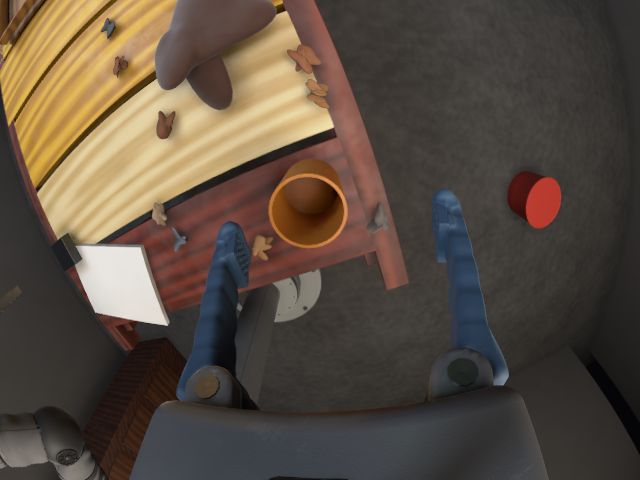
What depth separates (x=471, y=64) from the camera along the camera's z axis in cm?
90.8

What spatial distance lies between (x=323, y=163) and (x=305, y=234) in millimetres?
117

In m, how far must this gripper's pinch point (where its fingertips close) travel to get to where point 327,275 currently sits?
1.21

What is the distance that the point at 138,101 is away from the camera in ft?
1.24

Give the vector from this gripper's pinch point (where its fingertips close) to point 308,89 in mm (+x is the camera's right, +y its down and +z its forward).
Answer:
(-29, -227, 205)

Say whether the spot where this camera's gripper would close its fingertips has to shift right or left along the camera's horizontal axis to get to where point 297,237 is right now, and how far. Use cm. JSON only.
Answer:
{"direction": "left", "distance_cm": 4.1}

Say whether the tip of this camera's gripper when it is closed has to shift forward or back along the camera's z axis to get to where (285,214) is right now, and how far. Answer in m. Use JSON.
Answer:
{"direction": "forward", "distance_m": 0.225}

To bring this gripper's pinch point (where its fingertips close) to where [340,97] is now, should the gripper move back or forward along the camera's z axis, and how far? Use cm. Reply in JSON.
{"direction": "forward", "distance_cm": 21.0}

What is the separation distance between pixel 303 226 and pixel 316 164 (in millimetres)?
95

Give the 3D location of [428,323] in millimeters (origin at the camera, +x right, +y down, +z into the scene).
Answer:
(667, 513, 1519)

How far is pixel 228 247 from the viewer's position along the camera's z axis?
152mm

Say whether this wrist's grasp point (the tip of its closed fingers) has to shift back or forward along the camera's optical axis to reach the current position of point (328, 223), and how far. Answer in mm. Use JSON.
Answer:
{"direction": "forward", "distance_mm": 221}

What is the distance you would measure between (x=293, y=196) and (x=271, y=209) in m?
0.12

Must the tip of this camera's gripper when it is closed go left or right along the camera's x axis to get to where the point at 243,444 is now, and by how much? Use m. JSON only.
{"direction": "left", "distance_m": 0.028}

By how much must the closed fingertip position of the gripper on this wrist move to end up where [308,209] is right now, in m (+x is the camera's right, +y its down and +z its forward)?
(-0.030, -0.042, 0.283)

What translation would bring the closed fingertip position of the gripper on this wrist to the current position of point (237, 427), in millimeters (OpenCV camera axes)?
(-30, 53, -126)

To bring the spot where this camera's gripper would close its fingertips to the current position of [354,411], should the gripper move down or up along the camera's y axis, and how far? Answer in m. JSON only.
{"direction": "down", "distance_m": 0.049}

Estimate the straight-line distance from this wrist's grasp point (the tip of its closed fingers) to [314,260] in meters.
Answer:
0.34

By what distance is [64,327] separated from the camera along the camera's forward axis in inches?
50.73

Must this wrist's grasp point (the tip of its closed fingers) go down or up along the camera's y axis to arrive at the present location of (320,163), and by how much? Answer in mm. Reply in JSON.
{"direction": "up", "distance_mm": 105}
